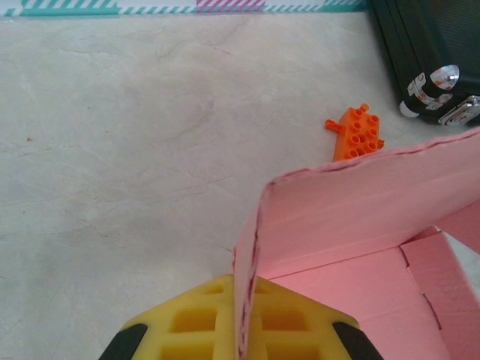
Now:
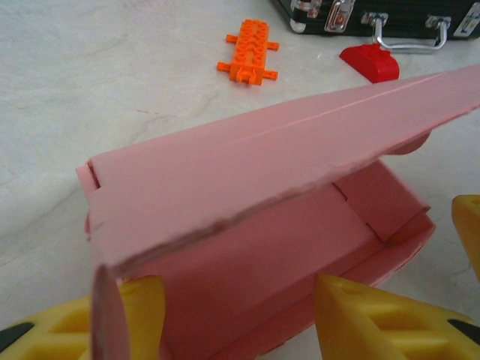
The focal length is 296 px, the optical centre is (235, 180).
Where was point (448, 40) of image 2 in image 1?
out of view
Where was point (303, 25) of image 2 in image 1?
[416, 114]
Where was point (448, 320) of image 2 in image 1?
on the gripper
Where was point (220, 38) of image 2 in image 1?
[317, 118]
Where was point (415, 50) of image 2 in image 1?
out of view
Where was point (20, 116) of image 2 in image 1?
[104, 249]
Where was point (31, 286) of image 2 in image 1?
out of view
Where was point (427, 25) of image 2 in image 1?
out of view
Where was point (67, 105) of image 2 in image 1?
[153, 233]
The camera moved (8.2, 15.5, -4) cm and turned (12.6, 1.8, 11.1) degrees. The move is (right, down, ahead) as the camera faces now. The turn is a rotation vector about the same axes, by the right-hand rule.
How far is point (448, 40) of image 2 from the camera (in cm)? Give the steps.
In image 1: out of view, so can't triangulate
Estimated depth ≈ 41.5 cm
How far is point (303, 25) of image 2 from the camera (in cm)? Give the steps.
In image 1: (416, 114)
Lens distortion: small
Corrected for the turn = (416, 114) rotated by (-12.6, -1.8, -11.1) degrees = (388, 150)
Shift in y = 150 - 25 = 125 px
Pixels from centre = 150 - 180 = -30 px
Depth = (focal length · move down - pixels from centre · move ahead) / shift = (296 · 15.5 - (-30) · (-4)) / 125 = (4588 - 120) / 125 = 4468 / 125 = 35.7 cm
